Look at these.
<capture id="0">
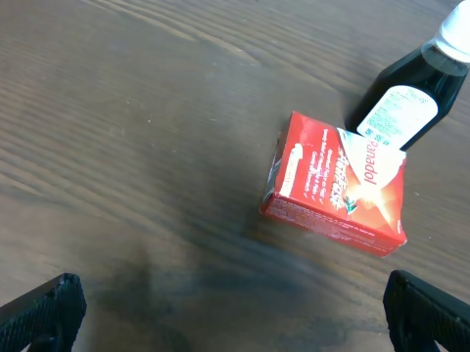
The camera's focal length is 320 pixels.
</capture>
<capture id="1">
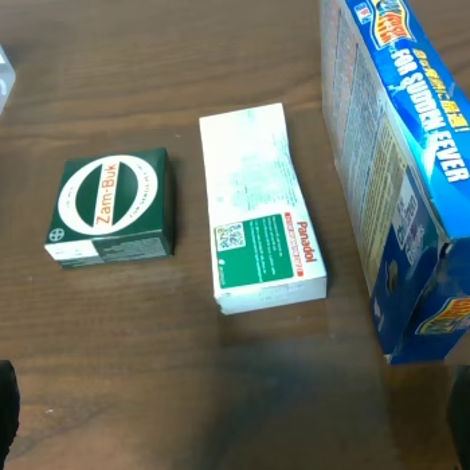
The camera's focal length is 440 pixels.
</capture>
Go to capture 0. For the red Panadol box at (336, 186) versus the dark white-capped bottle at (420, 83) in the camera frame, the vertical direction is down.
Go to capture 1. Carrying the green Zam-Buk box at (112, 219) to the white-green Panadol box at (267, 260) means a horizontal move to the right in the frame.
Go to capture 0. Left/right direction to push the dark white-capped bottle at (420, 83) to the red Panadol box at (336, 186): left.
